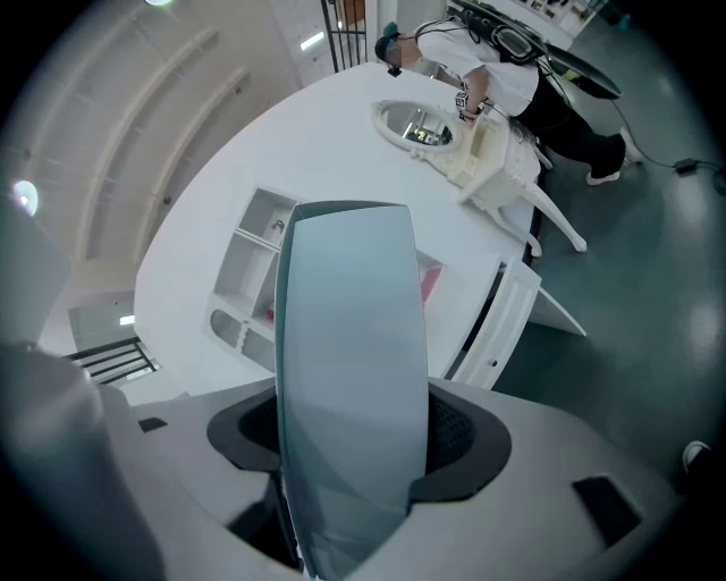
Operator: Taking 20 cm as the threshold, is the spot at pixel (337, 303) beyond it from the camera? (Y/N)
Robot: N
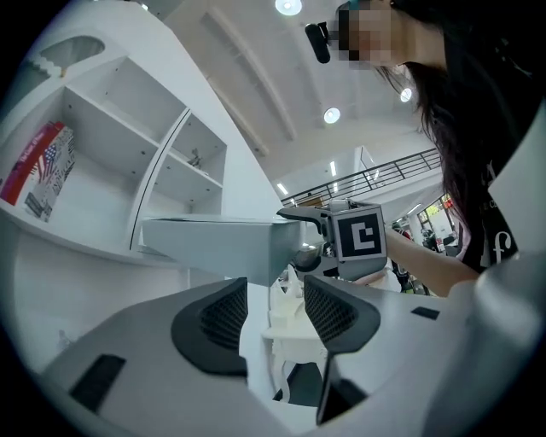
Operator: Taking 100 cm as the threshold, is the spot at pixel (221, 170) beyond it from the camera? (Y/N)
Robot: N
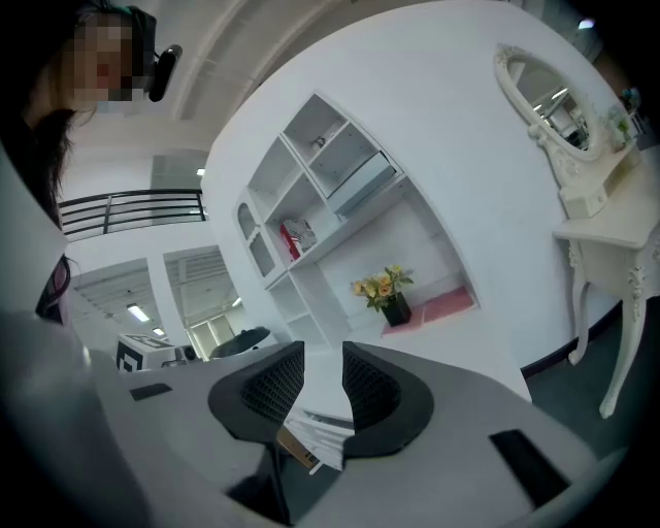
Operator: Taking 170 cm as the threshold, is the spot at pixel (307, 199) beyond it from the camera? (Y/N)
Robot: N
